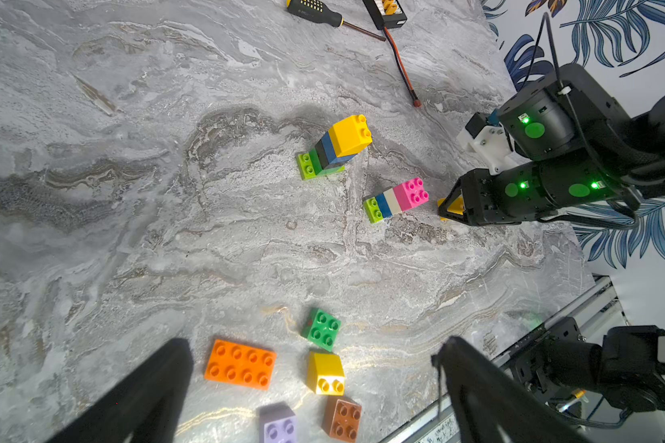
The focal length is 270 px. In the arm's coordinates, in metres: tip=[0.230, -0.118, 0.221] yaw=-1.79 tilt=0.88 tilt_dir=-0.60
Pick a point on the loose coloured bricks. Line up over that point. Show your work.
Loose coloured bricks: at (240, 364)
Where the gripper would land: (233, 317)
Error right in the image ~ 0.009 m
Error up in the image ~ -0.039 m
Image right, in the arm's axes = (cos(yaw), sin(yaw)) = (cos(-1.79), sin(-1.79)) = (-0.217, -0.976)
Image up, in the arm's axes = (-sin(yaw), cos(yaw)) = (0.976, -0.217)
Move = error right * image right + error up * image up = 0.009 * (-0.217, -0.976) + (-0.039) * (0.976, -0.217) = (-0.040, 0.000) m
New position = tip + move = (0.230, -0.118) + (-0.040, 0.000) = (0.190, -0.118) m
Length of the move = sqrt((-0.040)**2 + 0.000**2) = 0.040 m
Already lined up (within 0.02 m)? 0.040 >= 0.02, so no
